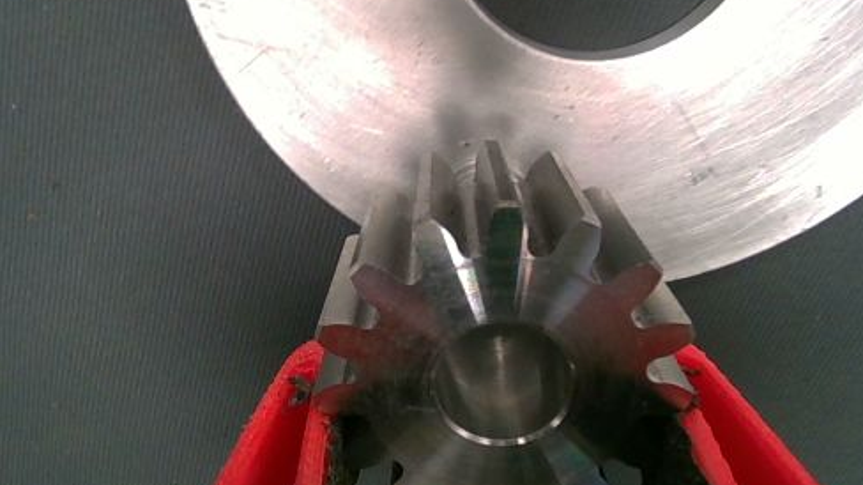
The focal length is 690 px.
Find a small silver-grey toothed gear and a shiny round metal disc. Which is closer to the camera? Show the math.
Small silver-grey toothed gear: pixel (503, 330), depth ≈ 7.2 cm
Shiny round metal disc: pixel (731, 131), depth ≈ 11.7 cm
Comparison: 7.2 < 11.7
Closer: small silver-grey toothed gear
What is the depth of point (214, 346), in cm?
14.4
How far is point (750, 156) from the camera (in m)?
0.12
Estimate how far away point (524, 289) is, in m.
0.07
